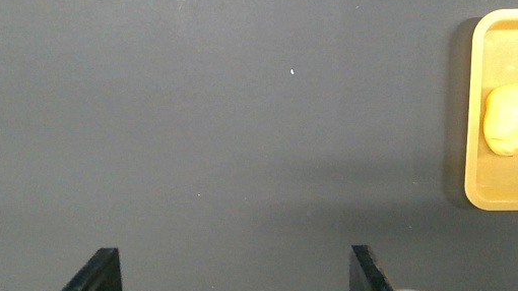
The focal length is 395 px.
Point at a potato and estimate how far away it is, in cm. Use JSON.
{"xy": [512, 119], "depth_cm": 48.4}
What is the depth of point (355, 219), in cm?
56.8
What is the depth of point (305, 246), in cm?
57.7
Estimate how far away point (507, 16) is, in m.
0.490
